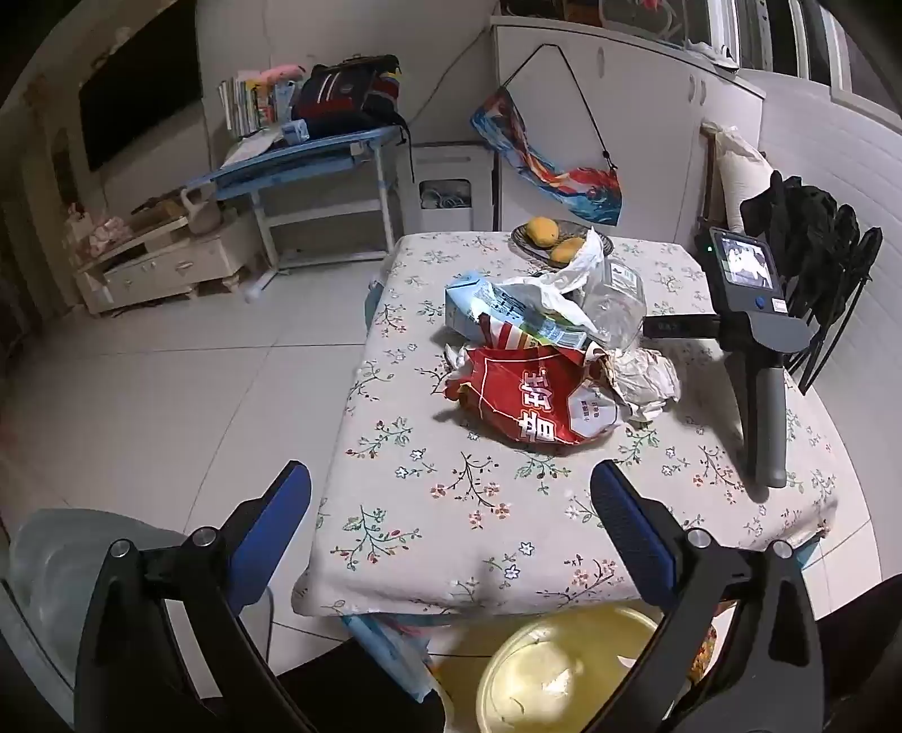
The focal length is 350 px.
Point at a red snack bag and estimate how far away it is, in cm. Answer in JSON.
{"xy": [534, 395], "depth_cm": 25.4}
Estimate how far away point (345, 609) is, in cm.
18.4
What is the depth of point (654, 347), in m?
0.324
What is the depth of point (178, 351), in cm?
107.4
